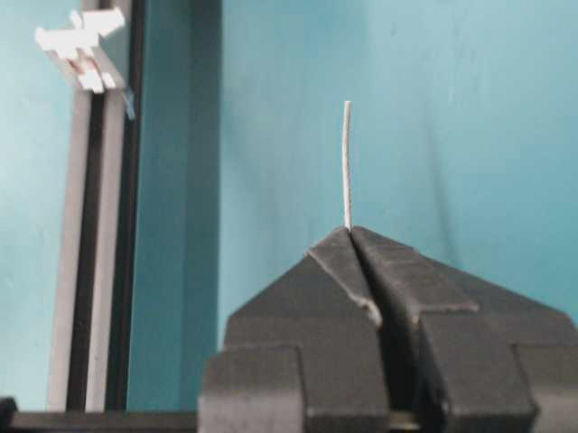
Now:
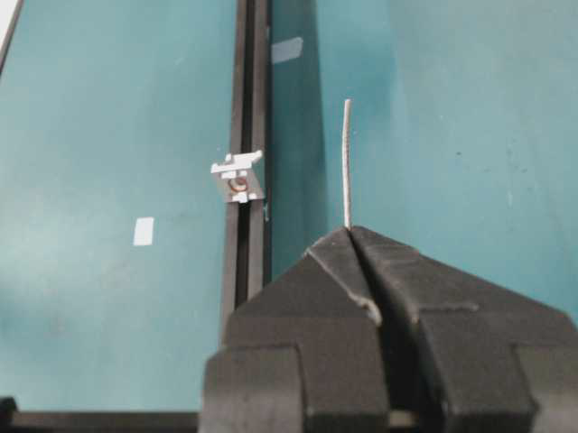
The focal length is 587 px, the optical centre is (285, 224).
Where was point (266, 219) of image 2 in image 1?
[131, 115]
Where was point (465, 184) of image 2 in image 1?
[393, 75]
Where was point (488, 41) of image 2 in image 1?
out of view
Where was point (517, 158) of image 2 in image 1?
[460, 43]
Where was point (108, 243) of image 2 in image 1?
out of view
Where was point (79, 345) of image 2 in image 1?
out of view
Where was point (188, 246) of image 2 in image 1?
[37, 139]
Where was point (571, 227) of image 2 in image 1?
[514, 139]
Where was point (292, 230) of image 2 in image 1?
[172, 124]
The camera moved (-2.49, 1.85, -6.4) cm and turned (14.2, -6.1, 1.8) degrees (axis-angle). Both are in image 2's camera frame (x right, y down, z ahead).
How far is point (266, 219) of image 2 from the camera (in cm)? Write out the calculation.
In image 1: (131, 115)
Lens distortion: small
Without the rotation = (131, 115) rotated by (-14.2, 6.1, -1.8) degrees = (197, 266)
Shift in x = 197 - 266 = -69 px
Pixels from centre = 197 - 285 = -88 px
Depth = (focal length * move right - pixels from centre * move ahead) / shift = (587 * (-2.49) - (-88) * (-6.4)) / (-69) = (-1461.63 - 563.2) / (-69) = -2024.83 / (-69) = 29.3 cm
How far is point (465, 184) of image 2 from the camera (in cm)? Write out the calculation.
In image 1: (393, 75)
Lens distortion: small
Without the rotation = (393, 75) rotated by (-14.2, 6.1, -1.8) degrees = (452, 218)
Shift in y = 218 - 184 = 34 px
Pixels from centre = 218 - 224 = -6 px
Depth = (focal length * move down - pixels from centre * move ahead) / shift = (587 * 1.85 - (-6) * (-6.4)) / 34 = (1085.95 - 38.4) / 34 = 1047.55 / 34 = 30.8 cm
